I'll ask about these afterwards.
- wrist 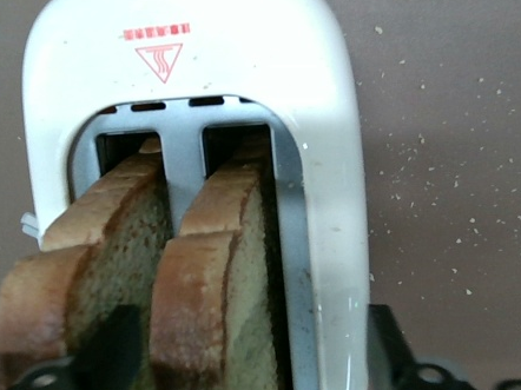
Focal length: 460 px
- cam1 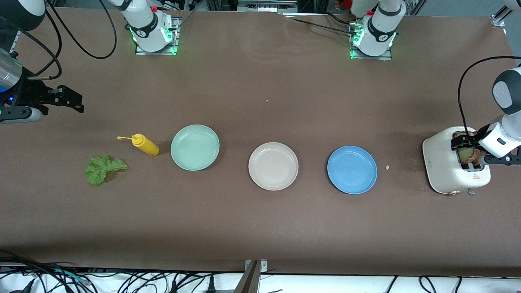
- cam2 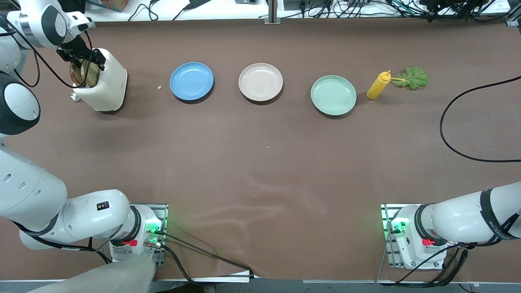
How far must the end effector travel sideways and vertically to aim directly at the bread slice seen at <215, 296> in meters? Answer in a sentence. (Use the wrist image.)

The move is 0.007 m to the left and 0.027 m up.

